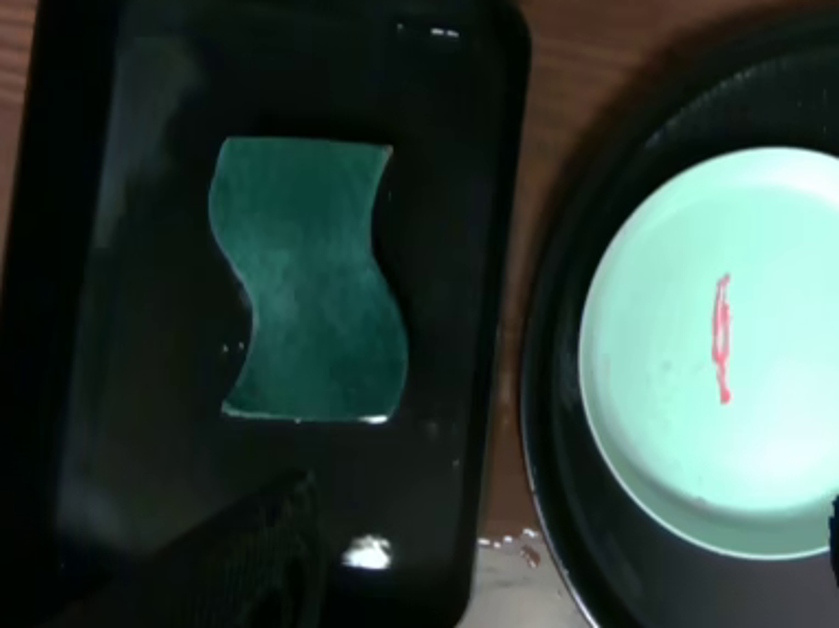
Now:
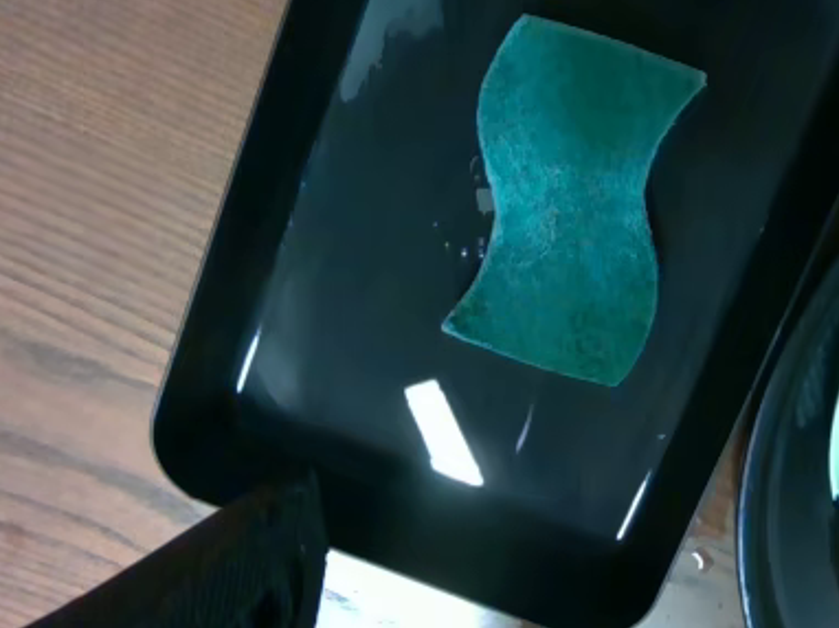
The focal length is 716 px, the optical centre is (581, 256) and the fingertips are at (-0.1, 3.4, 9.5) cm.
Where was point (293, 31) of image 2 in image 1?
[27, 201]
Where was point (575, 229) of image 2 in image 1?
[314, 297]
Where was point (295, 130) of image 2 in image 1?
[60, 287]
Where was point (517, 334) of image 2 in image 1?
[289, 398]
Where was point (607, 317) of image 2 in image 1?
[363, 362]
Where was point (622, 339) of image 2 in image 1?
[382, 376]
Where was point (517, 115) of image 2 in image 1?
[241, 218]
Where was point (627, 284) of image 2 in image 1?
[373, 331]
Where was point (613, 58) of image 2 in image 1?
[307, 153]
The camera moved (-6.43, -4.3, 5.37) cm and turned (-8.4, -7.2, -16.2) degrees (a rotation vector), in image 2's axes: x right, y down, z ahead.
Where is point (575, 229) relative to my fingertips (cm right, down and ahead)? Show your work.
Match in image 1: (314, 297)
Lens distortion: small
Without the rotation = (314, 297) rotated by (8.4, 7.2, 16.2) degrees = (423, 132)
Shift in x = 423 - 575 = -152 px
Pixels from centre = 423 - 581 = -158 px
Depth = (focal length · move right - pixels from centre · move ahead) / shift = (716 · (-6.43) - (-158) · 5.37) / (-152) = (-4603.88 - (-848.46)) / (-152) = -3755.42 / (-152) = 24.7 cm
Right of the camera = (x - centre x) · depth / focal length = (575 - 581) · 24.7 / 716 = -0.2 cm
Down from the camera = (y - centre y) · depth / focal length = (229 - 256) · 24.7 / 716 = -0.9 cm
From the fingertips = (right, down, depth) - fingertips = (-0.2, -0.9, 24.7) - (-0.1, 3.4, 9.5) = (-0.1, -4.3, 15.2) cm
Between the fingers? no
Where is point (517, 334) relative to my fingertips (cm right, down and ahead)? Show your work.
Match in image 1: (289, 398)
Lens distortion: small
Without the rotation = (289, 398) rotated by (8.4, 7.2, 16.2) degrees = (379, 219)
Shift in x = 379 - 517 = -138 px
Pixels from centre = 379 - 581 = -202 px
Depth = (focal length · move right - pixels from centre · move ahead) / shift = (716 · (-6.43) - (-202) · 5.37) / (-138) = (-4603.88 - (-1084.74)) / (-138) = -3519.14 / (-138) = 25.5 cm
Right of the camera = (x - centre x) · depth / focal length = (517 - 581) · 25.5 / 716 = -2.3 cm
Down from the camera = (y - centre y) · depth / focal length = (334 - 256) · 25.5 / 716 = 2.8 cm
From the fingertips = (right, down, depth) - fingertips = (-2.3, 2.8, 25.5) - (-0.1, 3.4, 9.5) = (-2.2, -0.6, 16.0) cm
Between the fingers? no
